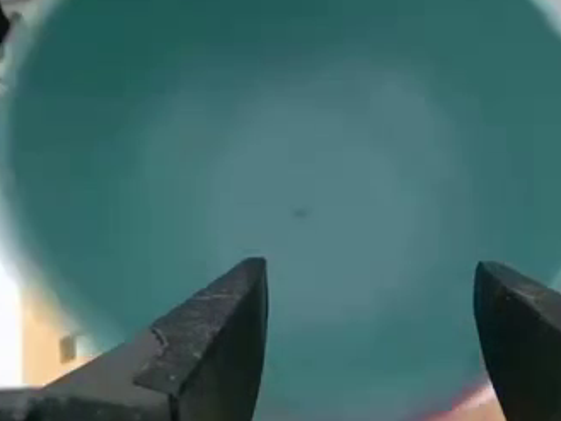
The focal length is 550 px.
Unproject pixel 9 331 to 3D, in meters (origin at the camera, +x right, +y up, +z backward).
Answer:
(-0.217, -0.097, -0.465)

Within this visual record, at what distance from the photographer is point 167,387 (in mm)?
62

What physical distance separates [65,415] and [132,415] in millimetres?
12

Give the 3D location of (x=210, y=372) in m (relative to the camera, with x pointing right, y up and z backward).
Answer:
(-0.009, -0.021, -0.074)

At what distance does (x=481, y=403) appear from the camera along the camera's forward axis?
0.661 feet

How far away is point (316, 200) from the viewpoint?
0.671 feet

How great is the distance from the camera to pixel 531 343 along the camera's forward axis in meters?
0.081

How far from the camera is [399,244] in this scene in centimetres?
19.3

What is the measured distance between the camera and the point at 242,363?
0.296ft

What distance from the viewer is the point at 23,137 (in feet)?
0.519

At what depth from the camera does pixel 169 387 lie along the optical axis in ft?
0.205

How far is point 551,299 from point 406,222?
115 millimetres

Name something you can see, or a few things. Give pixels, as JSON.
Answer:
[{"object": "teal bowl", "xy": [300, 169]}]
